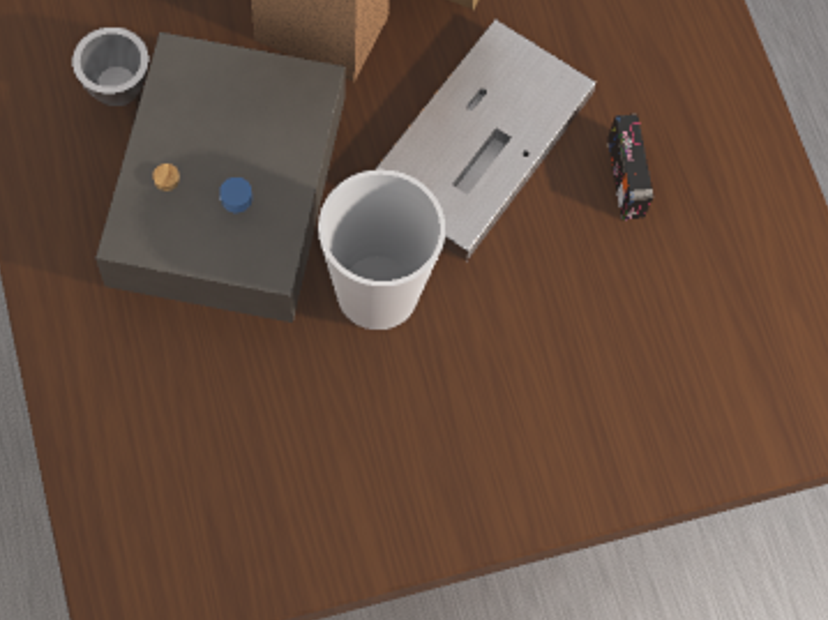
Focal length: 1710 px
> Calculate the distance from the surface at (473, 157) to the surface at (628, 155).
around 10 centimeters
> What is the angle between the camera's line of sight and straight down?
around 21°
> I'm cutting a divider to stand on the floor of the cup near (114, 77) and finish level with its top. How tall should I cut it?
around 3 centimeters
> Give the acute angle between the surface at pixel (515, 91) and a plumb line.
around 90°
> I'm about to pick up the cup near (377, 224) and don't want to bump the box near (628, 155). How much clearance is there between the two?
around 13 centimeters
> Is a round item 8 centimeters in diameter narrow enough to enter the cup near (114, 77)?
no
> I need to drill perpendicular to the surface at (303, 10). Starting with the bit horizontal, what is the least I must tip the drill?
around 0°
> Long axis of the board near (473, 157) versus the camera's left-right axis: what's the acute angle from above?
around 55°
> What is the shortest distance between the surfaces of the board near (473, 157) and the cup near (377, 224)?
around 2 centimeters
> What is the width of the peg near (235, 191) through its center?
around 2 centimeters
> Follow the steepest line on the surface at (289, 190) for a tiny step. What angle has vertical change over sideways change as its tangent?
around 0°
